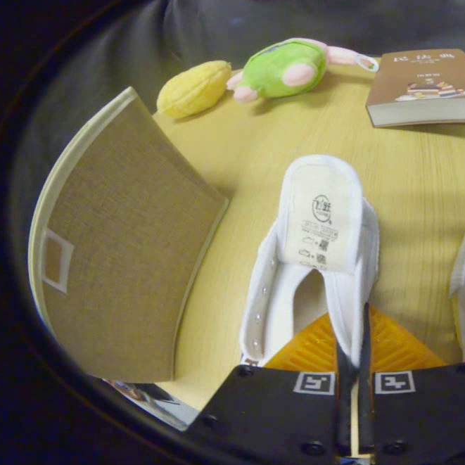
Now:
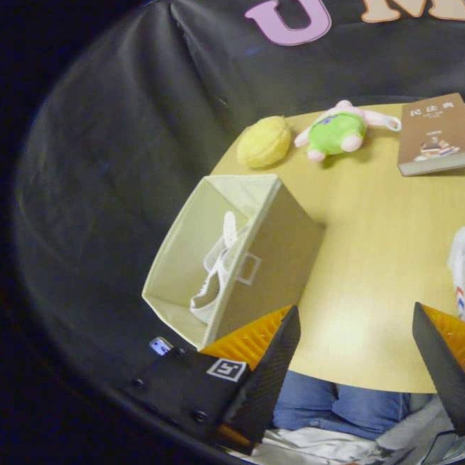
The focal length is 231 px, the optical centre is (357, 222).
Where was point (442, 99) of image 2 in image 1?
[439, 51]
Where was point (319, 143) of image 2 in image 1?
[253, 78]
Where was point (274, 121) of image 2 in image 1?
[213, 64]
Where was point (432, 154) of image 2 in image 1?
[427, 94]
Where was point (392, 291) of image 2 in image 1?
hidden
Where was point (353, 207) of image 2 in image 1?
[282, 169]
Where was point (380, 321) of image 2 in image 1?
hidden
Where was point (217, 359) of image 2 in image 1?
on the gripper
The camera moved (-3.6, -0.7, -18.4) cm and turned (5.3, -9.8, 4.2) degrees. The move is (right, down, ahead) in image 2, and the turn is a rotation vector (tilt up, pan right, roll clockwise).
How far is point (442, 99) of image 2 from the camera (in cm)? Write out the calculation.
Match in image 1: (439, 51)
Lens distortion: too large to triangulate
Estimated depth ~ 50.6 cm
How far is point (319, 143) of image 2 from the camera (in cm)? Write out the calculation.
Match in image 1: (253, 78)
Lens distortion: too large to triangulate
Estimated depth ~ 47.4 cm
